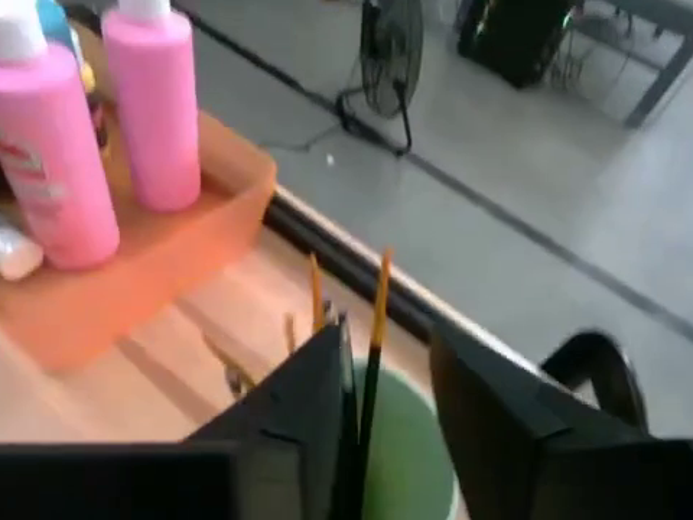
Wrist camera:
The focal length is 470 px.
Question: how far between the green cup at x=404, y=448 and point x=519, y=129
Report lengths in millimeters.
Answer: 2260 mm

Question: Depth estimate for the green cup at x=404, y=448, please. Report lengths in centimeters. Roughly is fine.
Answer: 19 cm

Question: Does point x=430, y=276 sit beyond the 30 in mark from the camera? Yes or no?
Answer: yes

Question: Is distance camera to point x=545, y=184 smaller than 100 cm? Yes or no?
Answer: no

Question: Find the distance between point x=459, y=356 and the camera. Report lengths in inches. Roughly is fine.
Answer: 3 in

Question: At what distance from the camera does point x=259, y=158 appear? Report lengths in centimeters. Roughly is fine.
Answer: 32 cm

